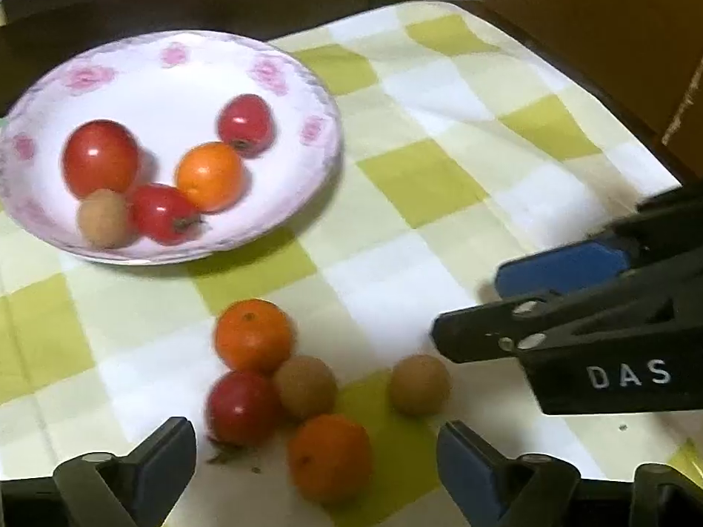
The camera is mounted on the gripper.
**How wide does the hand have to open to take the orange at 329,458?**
1.3 inches

